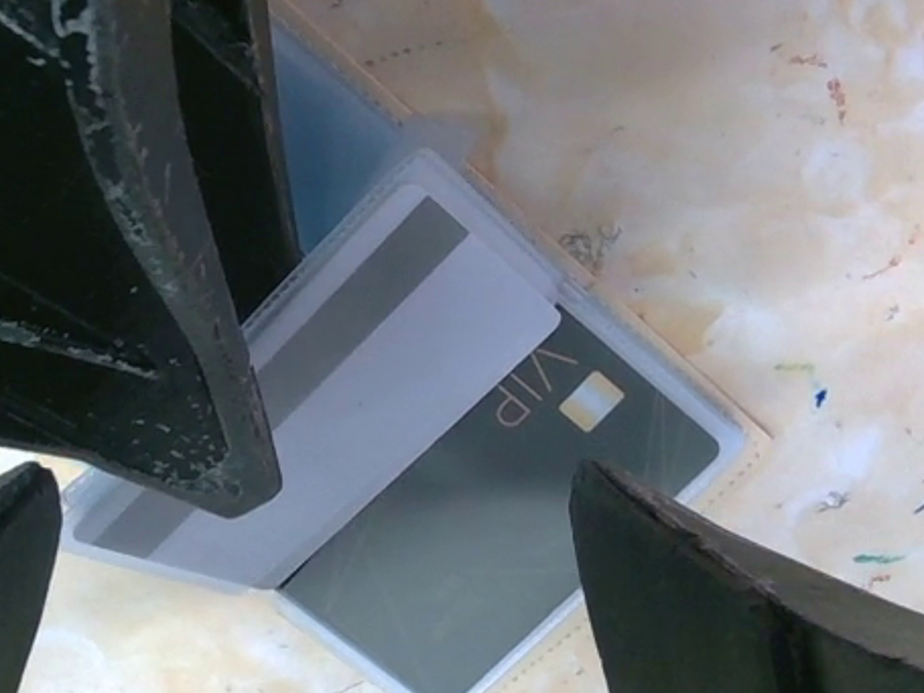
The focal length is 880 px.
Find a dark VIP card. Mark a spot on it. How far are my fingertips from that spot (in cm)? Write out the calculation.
Where the fingertips would meet: pixel (314, 479), depth ≈ 14.9 cm
Dark VIP card: pixel (435, 584), depth ≈ 19.1 cm
Forward = object depth - fingertip depth = 19.1 - 14.9 = 4.2 cm
Right of the fingertips ≈ 2.5 cm
Down from the fingertips ≈ 2.9 cm
Straight-line distance = sqrt(forward^2 + right^2 + down^2) = sqrt(4.2^2 + 2.5^2 + 2.9^2) = 5.7 cm
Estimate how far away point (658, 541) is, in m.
0.110
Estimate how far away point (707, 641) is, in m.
0.096
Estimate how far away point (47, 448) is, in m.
0.122
